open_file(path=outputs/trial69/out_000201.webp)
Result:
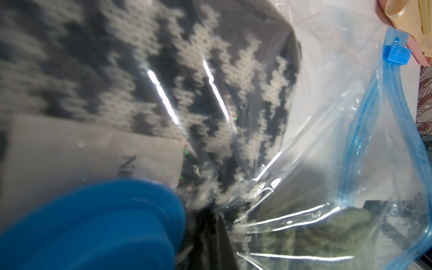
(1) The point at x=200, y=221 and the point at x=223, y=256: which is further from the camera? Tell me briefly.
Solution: Probably the point at x=200, y=221.
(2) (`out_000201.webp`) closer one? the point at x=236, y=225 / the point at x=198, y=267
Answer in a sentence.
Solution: That's the point at x=198, y=267.
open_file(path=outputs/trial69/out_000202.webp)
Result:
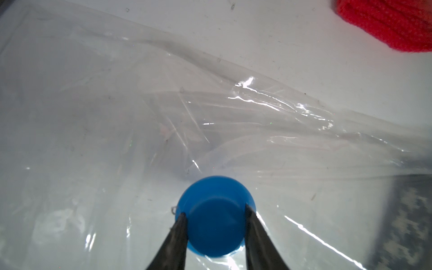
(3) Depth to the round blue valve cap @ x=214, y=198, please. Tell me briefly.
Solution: Approximately 85 mm.
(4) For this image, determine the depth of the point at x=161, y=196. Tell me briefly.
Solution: 141 mm, roughly.
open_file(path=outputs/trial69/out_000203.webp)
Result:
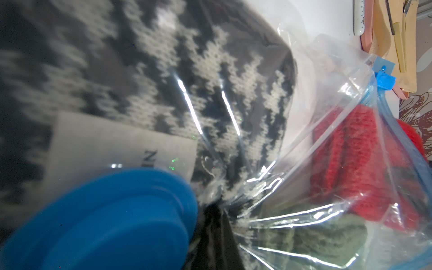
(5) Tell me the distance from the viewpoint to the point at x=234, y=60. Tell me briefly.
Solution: Depth: 65 mm.
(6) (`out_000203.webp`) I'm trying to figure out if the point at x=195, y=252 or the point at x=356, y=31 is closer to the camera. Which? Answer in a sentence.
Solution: It's the point at x=195, y=252.
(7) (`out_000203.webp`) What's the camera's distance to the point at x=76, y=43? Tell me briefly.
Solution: Estimated at 48 mm.
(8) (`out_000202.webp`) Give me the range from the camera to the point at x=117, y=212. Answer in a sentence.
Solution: That's 136 mm.
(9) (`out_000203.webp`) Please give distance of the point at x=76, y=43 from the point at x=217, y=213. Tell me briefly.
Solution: Straight line: 93 mm.
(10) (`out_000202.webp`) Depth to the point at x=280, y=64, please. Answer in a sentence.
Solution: The point at x=280, y=64 sits about 154 mm away.
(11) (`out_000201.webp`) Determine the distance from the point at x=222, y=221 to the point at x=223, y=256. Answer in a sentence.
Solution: It comes to 20 mm.
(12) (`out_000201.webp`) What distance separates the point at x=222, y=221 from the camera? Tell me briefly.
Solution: Roughly 88 mm from the viewpoint.
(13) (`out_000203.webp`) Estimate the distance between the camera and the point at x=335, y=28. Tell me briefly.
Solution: Approximately 203 mm.
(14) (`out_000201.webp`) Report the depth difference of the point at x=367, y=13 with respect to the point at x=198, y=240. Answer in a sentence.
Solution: The point at x=367, y=13 is farther by 142 mm.
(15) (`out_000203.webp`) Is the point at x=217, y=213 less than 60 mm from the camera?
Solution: No
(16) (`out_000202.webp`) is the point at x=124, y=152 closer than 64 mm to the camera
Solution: No
